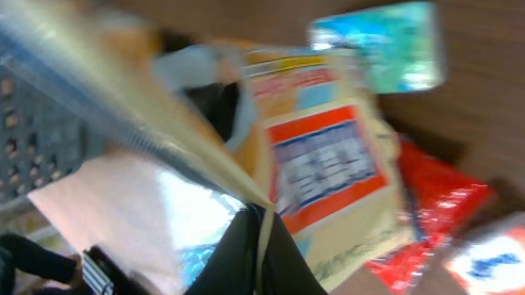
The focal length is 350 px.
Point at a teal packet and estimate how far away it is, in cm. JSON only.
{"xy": [391, 30], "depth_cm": 21.0}
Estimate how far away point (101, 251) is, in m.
0.586
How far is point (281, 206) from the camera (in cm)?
13.4
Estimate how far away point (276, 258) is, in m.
0.066
